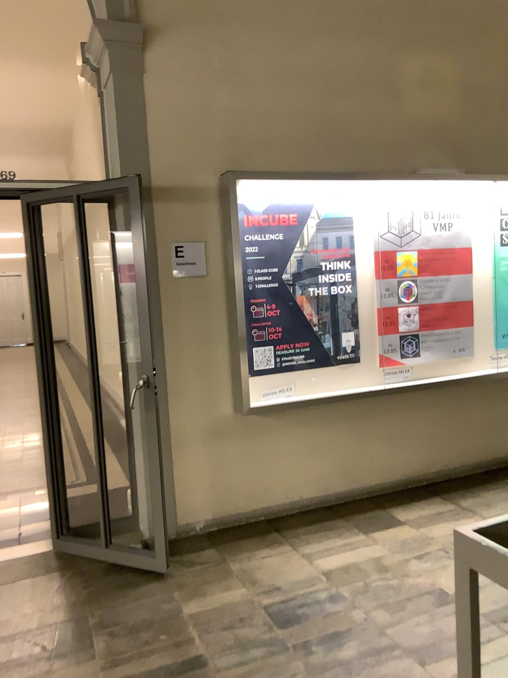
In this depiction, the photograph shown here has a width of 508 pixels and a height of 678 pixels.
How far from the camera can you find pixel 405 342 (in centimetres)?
400

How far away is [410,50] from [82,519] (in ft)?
12.4

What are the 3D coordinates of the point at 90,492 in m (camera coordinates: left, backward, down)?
(0.97, -3.36, 0.96)

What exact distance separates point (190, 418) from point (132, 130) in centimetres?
175

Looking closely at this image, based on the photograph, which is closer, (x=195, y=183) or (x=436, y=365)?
(x=195, y=183)

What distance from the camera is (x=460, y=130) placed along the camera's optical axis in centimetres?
412

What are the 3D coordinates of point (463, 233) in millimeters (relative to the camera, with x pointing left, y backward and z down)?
(-1544, -4145, -723)

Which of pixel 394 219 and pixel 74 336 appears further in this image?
pixel 394 219

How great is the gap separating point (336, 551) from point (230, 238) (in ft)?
6.40

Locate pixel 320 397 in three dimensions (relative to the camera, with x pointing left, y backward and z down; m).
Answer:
(-0.45, -3.77, 0.44)

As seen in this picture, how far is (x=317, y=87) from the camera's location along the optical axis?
3688mm

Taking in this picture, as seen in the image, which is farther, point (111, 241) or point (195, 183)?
point (195, 183)

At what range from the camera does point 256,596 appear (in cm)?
277

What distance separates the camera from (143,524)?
10.7 ft

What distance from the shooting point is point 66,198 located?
3141mm

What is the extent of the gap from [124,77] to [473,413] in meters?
3.38

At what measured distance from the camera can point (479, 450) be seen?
4.38 metres

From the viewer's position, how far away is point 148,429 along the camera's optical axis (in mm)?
2975

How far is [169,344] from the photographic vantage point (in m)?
3.42

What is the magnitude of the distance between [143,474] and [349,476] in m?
1.59

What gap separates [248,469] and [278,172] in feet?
6.33

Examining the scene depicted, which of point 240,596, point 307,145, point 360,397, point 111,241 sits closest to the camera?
point 240,596

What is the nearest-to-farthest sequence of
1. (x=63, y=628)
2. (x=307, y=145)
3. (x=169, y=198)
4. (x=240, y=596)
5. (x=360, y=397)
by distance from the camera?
(x=63, y=628) < (x=240, y=596) < (x=169, y=198) < (x=307, y=145) < (x=360, y=397)
